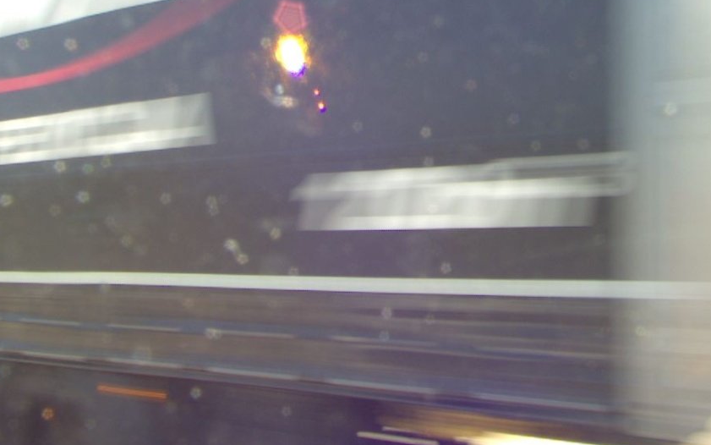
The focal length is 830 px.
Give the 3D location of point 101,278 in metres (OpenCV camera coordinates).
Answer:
(-1.15, 0.25, 3.77)

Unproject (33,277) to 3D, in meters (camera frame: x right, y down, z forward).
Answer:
(-1.55, 0.26, 4.01)

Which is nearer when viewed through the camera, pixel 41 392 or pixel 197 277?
pixel 197 277

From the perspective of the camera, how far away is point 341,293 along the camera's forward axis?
3.05 meters

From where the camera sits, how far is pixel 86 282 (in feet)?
12.5

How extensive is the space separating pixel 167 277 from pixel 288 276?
677mm

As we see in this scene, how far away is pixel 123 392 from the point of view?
3965mm

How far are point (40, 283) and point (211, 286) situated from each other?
1093 millimetres

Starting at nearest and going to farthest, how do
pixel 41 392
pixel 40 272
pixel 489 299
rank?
1. pixel 489 299
2. pixel 40 272
3. pixel 41 392

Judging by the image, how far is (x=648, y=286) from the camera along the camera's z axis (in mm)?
2400

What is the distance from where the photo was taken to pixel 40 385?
14.3 feet

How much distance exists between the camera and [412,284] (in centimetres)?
289

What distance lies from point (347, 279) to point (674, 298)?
3.83 feet

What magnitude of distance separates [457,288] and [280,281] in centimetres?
76

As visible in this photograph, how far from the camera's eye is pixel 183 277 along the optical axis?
11.5ft

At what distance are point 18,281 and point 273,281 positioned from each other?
158 cm

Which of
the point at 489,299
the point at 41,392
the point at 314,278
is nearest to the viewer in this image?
the point at 489,299

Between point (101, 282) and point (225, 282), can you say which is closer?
point (225, 282)

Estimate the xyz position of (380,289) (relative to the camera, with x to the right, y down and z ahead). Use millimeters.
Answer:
(91, 232, 2948)

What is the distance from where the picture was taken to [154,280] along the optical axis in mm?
3572

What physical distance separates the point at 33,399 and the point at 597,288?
3099 mm

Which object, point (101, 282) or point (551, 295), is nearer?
point (551, 295)

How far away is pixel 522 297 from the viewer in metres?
2.65
